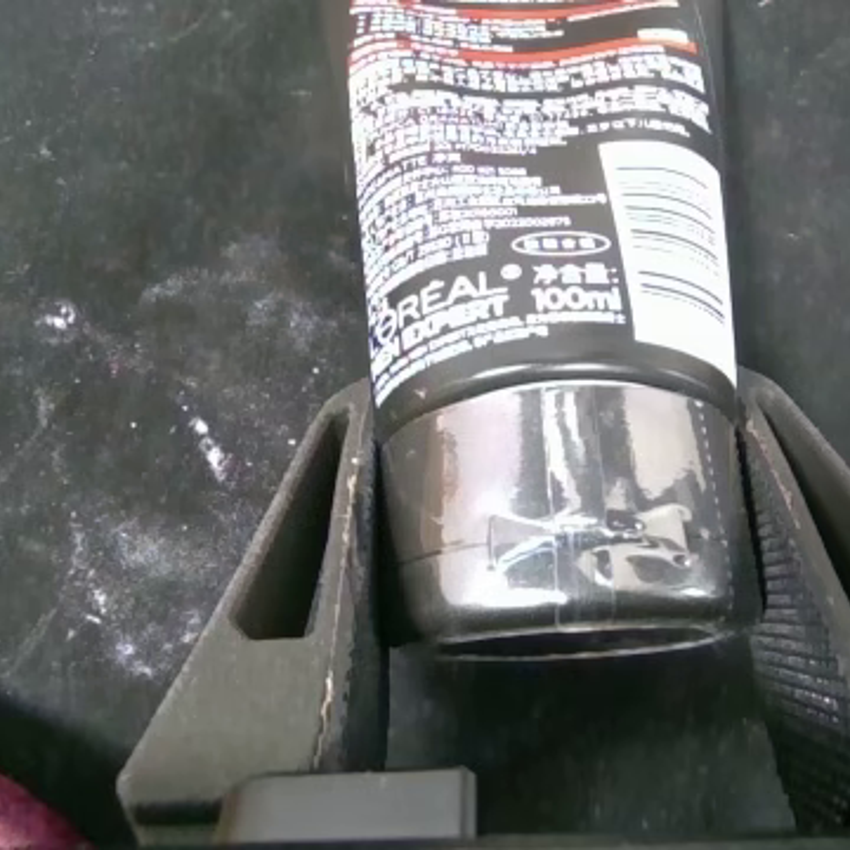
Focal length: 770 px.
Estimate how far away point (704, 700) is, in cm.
12.3
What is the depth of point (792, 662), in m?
0.085
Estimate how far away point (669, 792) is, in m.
0.120
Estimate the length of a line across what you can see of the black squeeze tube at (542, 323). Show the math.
Real size ≈ 4.9 cm
Endpoints: (371, 332), (731, 315)
Apparent size = √((731 - 371)² + (332 - 315)²) = 360 px
